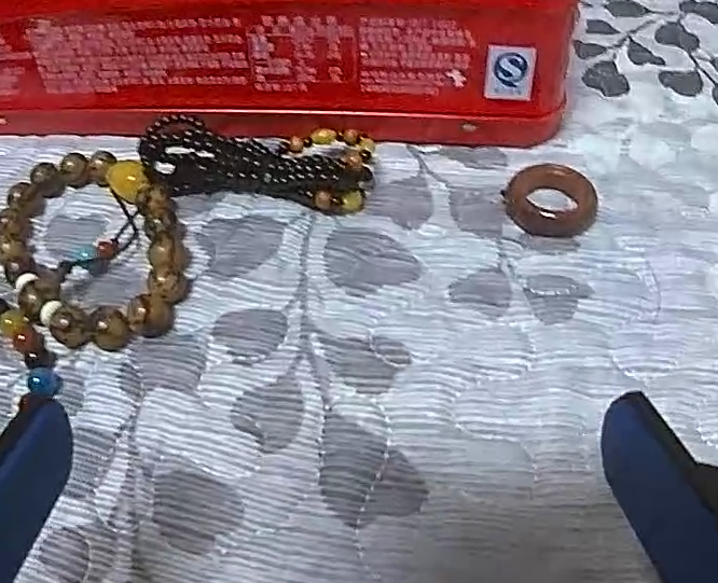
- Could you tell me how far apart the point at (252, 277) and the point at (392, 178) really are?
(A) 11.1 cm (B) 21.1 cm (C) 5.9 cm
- C
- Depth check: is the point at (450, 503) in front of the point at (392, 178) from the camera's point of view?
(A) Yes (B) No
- A
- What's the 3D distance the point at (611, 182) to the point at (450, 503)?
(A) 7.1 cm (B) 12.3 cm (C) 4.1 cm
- B
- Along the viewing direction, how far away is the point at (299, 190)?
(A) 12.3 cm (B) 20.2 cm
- B
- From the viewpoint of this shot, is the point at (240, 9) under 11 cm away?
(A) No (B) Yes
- A
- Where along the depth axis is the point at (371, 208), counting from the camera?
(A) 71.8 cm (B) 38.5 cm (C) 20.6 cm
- C
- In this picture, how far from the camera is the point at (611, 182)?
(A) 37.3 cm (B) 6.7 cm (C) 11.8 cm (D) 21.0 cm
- D
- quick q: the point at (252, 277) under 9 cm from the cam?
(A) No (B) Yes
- A
